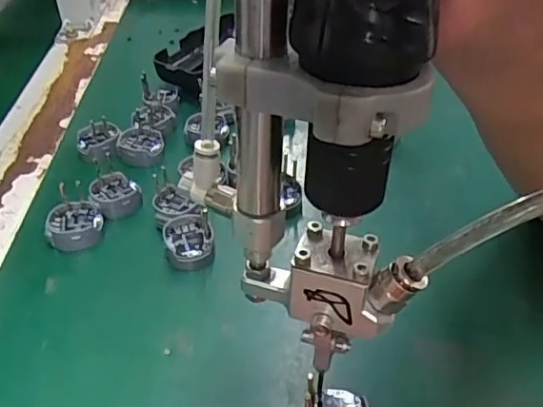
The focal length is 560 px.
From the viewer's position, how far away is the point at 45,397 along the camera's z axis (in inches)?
9.05

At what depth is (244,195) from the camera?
0.166m

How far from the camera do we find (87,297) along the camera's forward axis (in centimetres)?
26.9

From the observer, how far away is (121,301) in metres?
0.268

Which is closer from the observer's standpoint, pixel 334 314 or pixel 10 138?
pixel 334 314

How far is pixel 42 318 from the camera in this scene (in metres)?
0.259

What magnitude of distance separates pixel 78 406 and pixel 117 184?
5.24 inches

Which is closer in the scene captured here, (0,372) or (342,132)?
(342,132)

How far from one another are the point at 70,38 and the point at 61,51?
0.080ft

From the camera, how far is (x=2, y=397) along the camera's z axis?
0.750 feet

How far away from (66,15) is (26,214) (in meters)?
0.274

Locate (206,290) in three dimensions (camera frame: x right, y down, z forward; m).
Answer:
(-0.031, 0.041, 0.267)

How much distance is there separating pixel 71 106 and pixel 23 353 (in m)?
0.221

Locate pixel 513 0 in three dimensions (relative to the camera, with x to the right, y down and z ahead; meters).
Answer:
(0.058, -0.049, 0.135)

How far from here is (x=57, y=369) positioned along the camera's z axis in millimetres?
238

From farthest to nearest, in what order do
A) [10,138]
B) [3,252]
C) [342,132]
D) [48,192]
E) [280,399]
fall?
[10,138]
[48,192]
[3,252]
[280,399]
[342,132]

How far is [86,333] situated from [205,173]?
0.118 m

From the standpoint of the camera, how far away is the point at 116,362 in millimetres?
241

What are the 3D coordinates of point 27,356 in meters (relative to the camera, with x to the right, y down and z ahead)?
(-0.105, 0.065, 0.241)

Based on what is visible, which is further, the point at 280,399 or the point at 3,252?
the point at 3,252

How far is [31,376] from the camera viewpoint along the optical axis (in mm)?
235

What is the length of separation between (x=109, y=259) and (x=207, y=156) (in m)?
0.142

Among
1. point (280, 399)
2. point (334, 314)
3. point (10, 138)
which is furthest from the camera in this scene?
point (10, 138)
